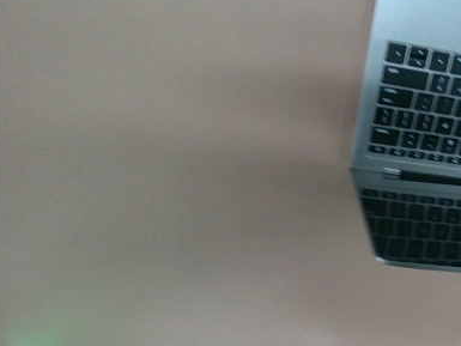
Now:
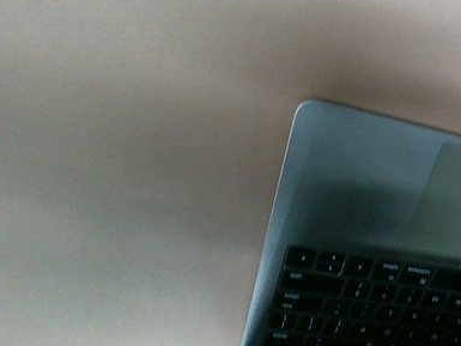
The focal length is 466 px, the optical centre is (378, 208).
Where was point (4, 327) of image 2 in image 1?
[188, 124]
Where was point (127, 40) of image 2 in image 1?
out of view
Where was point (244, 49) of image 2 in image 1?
out of view
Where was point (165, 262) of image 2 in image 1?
[298, 63]
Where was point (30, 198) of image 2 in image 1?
[212, 7]
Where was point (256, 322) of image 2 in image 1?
[364, 117]
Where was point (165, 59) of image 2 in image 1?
out of view
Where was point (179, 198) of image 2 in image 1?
[309, 4]
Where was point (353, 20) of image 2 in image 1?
out of view
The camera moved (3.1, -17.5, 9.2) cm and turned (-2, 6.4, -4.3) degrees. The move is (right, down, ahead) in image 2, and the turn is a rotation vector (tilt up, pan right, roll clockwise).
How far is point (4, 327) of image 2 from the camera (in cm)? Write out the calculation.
Match in image 1: (188, 124)
Lens distortion: too large to triangulate
Depth ≈ 28.5 cm
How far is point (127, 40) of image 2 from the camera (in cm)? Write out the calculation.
Match in image 1: out of view, so can't triangulate
Depth ≈ 21.5 cm
